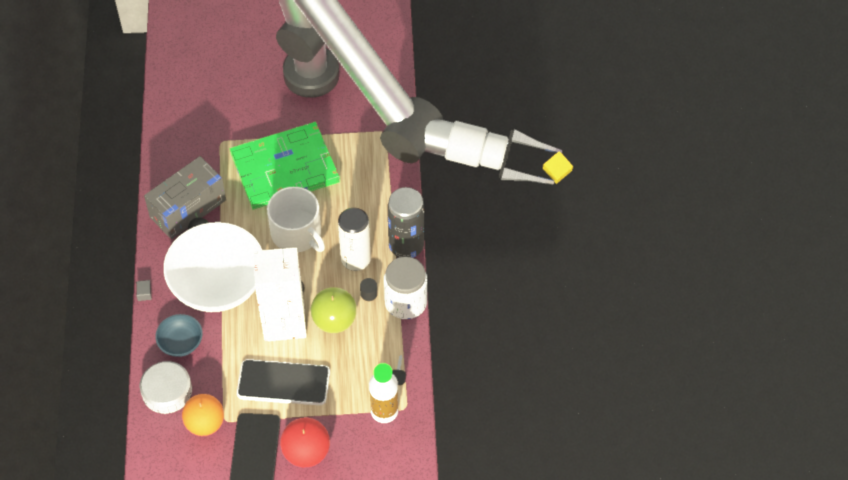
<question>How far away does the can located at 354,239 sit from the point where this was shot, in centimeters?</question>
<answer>282 centimeters</answer>
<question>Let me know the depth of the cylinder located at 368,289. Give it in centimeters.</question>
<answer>286 centimeters</answer>
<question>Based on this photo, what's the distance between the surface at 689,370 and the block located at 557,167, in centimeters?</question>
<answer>97 centimeters</answer>
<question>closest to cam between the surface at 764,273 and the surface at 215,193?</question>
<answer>The surface at 215,193</answer>
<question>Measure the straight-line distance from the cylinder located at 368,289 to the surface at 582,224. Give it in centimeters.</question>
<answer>115 centimeters</answer>
